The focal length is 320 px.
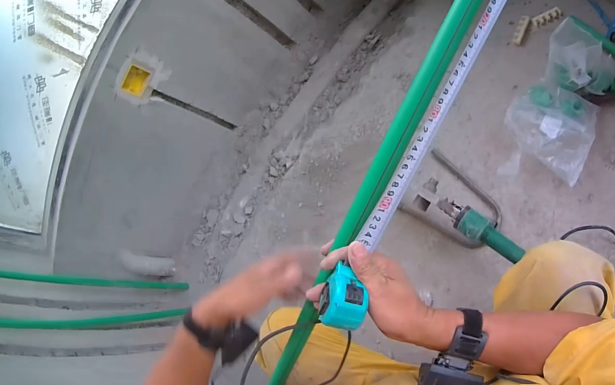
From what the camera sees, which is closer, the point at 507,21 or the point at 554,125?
the point at 554,125

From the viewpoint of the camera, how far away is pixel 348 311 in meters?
0.30

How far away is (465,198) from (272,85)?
78.3cm

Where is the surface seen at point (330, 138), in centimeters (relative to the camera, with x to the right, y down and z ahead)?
(6.4, -15.6, 93.1)

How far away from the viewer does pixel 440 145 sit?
72.7 cm

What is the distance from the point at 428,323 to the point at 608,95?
0.67 m

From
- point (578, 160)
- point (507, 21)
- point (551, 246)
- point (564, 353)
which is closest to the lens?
point (564, 353)

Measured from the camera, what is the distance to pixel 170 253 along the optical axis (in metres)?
1.29

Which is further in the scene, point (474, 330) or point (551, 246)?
point (551, 246)

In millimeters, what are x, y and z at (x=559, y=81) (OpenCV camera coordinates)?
(519, -235, 497)

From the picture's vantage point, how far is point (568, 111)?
49.3 centimetres

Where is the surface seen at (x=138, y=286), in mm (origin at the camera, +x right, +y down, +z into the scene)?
(-744, 397, 1215)

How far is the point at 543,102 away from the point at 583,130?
0.364 feet

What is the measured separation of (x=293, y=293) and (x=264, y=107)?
848 millimetres

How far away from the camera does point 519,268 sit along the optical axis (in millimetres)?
351

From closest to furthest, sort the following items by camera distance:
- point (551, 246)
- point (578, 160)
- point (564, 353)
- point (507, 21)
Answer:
point (564, 353) < point (551, 246) < point (578, 160) < point (507, 21)

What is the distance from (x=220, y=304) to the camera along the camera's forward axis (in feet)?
1.21

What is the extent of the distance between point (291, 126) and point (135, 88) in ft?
1.78

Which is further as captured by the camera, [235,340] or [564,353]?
[235,340]

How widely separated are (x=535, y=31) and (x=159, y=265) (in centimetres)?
150.4

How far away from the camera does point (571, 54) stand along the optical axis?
43.2cm

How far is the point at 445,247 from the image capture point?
2.269 feet

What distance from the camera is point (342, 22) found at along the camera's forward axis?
1.06 metres
